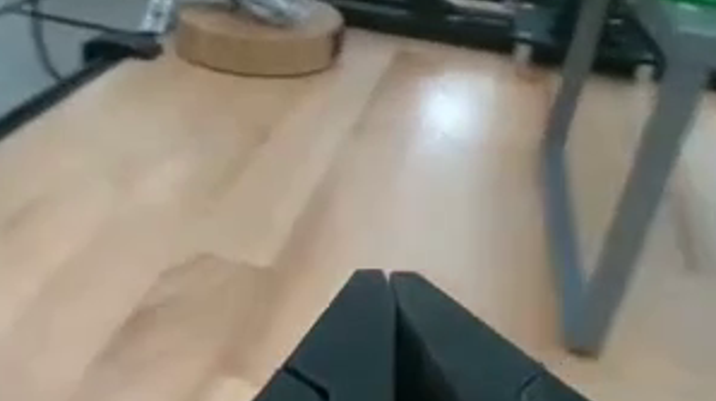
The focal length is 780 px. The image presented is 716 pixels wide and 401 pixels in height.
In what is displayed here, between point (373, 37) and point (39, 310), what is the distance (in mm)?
470

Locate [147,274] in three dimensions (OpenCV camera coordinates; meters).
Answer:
(-0.101, 0.035, 0.371)

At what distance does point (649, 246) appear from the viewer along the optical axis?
45.3cm

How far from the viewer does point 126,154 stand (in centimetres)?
47.5

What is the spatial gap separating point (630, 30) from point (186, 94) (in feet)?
1.36

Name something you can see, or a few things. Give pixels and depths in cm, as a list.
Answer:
- round wooden disc (258, 37): 60.0 cm

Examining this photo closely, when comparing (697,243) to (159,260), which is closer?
(159,260)

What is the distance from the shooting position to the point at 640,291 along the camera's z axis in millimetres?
410

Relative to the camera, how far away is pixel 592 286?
34.8cm

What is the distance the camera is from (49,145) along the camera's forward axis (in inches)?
18.62

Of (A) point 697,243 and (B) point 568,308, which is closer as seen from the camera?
(B) point 568,308

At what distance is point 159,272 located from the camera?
374 mm

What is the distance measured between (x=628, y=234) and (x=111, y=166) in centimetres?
29.2

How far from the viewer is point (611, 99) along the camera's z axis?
65.8 centimetres

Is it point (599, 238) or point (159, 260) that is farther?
point (599, 238)

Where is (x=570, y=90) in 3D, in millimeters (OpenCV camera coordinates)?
(146, -77, 538)

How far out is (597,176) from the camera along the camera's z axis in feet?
1.72

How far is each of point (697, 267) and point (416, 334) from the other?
1.300 ft
